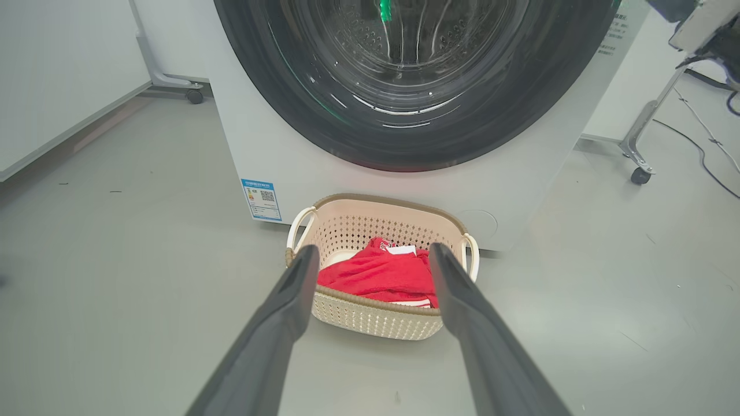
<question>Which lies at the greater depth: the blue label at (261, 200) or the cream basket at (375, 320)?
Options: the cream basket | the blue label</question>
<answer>the blue label</answer>
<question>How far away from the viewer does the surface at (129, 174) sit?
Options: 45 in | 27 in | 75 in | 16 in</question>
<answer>27 in</answer>
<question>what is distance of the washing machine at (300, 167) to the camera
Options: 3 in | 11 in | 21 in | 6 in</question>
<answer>21 in</answer>
